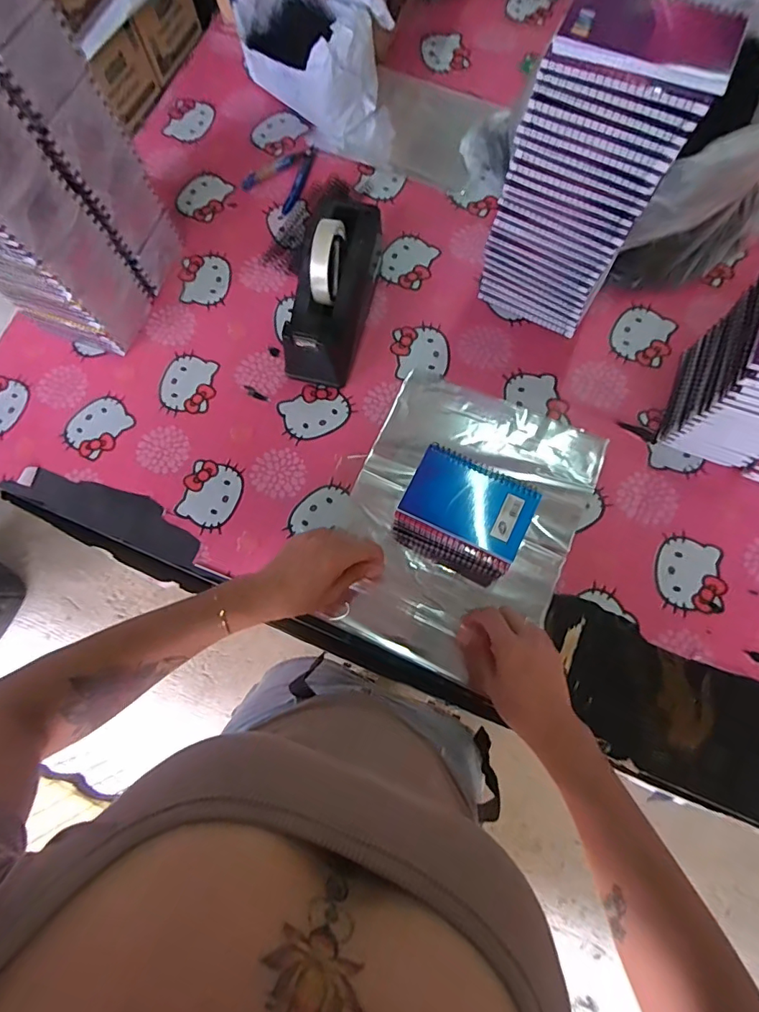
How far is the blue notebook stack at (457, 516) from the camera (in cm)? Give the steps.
Opposite edges: (406, 488), (521, 546)
True size across the view ≈ 14.0 cm
Size in pixels = √((521 − 406)² + (546 − 488)²) = 129 px
Focal length ≈ 500 px
Distance from the camera = focal length × true size / size in pixels = 500 × 14.0 / 129 = 54.3 cm
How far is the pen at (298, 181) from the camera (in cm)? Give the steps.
Opposite edges: (312, 147), (286, 215)
True size across the view ≈ 10.2 cm
Size in pixels = √((312 − 286)² + (215 − 147)²) = 73 px
Distance from the camera = focal length × true size / size in pixels = 500 × 10.2 / 73 = 69.9 cm
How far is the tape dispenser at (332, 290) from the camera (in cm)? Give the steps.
Opposite edges: (356, 199), (308, 383)
True size across the view ≈ 22.7 cm
Size in pixels = √((356 − 308)² + (383 − 199)²) = 190 px
Distance from the camera = focal length × true size / size in pixels = 500 × 22.7 / 190 = 59.7 cm
